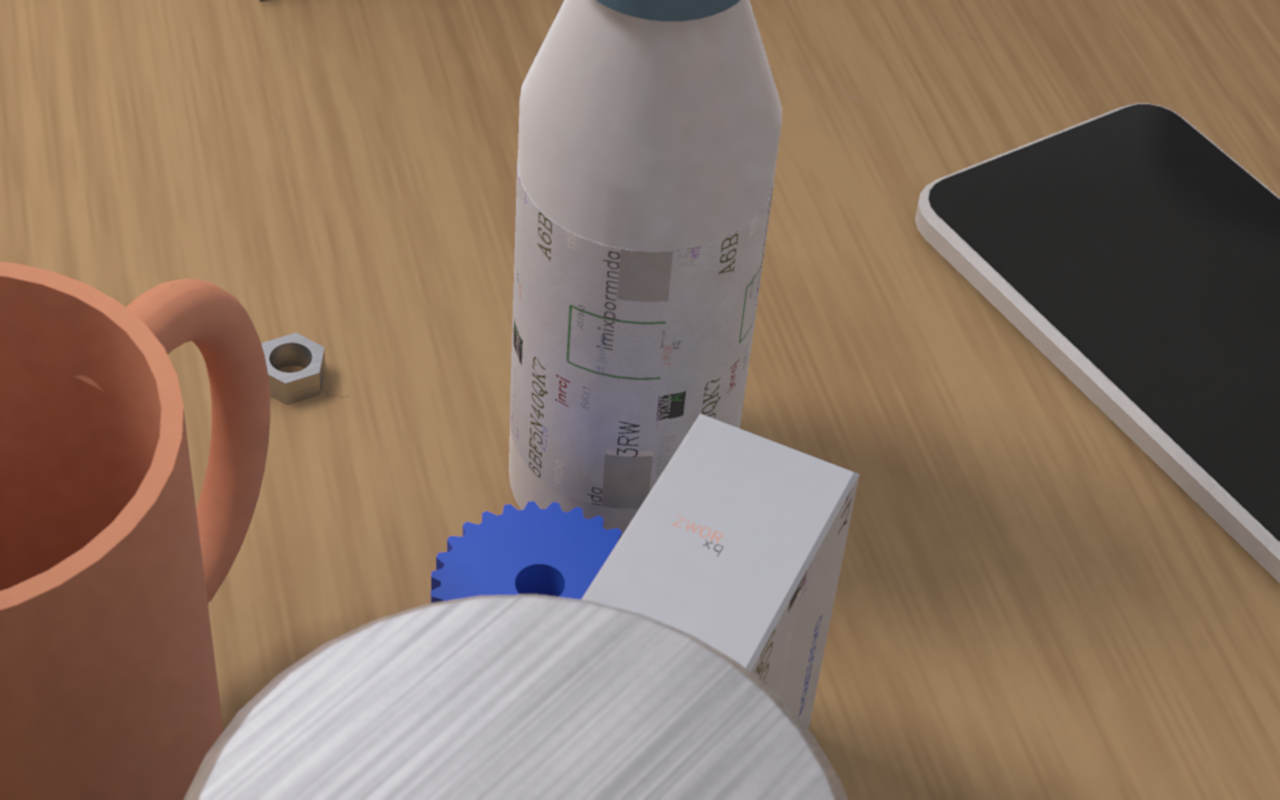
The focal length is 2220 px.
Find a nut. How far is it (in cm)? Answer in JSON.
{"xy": [294, 355], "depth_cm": 46.2}
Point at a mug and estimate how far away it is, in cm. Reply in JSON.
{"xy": [139, 585], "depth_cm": 29.9}
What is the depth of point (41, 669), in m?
0.293
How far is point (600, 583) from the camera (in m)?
0.337
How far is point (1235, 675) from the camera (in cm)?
42.3
